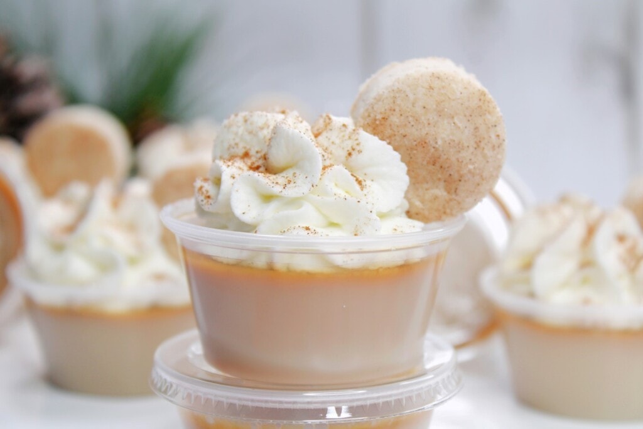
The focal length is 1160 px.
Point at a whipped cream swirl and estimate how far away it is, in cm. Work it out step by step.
Position in the image: (302, 179)
Edge pixels: (210, 169), (405, 189)
Apparent span = sqrt((405 - 210)**2 + (189 - 169)**2) = 196 px
Actual span ~ 4.2 cm
Depth = focal length * actual span / apparent span = 1160 * 4.2 / 196 = 24.9 cm
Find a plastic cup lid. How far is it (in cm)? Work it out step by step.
Position in the image: (296, 404)
Edge pixels: (150, 384), (456, 392)
Apparent span = sqrt((456 - 150)**2 + (392 - 384)**2) = 306 px
Actual span ~ 6.6 cm
Depth = focal length * actual span / apparent span = 1160 * 6.6 / 306 = 25.0 cm
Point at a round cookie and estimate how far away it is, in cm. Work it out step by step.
Position in the image: (436, 132)
Edge pixels: (394, 63), (477, 202)
Apparent span = sqrt((477 - 394)**2 + (202 - 63)**2) = 162 px
Actual span ~ 3.6 cm
Depth = focal length * actual span / apparent span = 1160 * 3.6 / 162 = 25.8 cm
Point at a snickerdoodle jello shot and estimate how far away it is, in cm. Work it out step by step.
Position in the image: (336, 225)
Edge pixels: (208, 359), (475, 79)
Apparent span = sqrt((475 - 208)**2 + (359 - 79)**2) = 387 px
Actual span ~ 8.4 cm
Depth = focal length * actual span / apparent span = 1160 * 8.4 / 387 = 25.2 cm
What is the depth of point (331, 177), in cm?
25.1
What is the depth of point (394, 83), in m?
0.25
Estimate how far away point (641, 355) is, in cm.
31.2
